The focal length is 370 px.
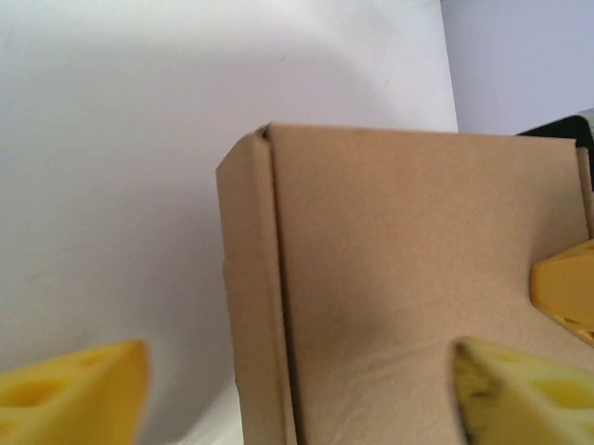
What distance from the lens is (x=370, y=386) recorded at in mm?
94

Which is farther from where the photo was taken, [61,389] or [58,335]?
[58,335]

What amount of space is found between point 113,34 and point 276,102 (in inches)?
3.47

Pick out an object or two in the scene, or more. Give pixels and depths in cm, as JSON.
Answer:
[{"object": "paper box", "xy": [399, 260], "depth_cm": 10.3}]

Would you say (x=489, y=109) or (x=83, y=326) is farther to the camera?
(x=489, y=109)

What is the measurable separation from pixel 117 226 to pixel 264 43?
0.420 ft

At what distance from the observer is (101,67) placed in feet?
0.374

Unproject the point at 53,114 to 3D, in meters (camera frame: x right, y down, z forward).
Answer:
(-0.067, -0.030, 0.101)

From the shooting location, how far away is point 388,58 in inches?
14.23

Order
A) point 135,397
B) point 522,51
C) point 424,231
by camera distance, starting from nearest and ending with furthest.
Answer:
point 135,397
point 424,231
point 522,51

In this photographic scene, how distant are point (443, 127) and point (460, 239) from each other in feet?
1.611

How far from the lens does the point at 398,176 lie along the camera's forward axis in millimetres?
105

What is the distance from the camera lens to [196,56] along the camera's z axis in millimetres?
148

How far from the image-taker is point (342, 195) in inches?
3.68

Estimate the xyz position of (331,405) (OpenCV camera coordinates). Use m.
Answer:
(0.009, 0.044, 0.086)

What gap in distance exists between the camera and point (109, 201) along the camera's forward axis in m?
0.112

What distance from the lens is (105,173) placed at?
0.365ft

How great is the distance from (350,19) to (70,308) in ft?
0.941
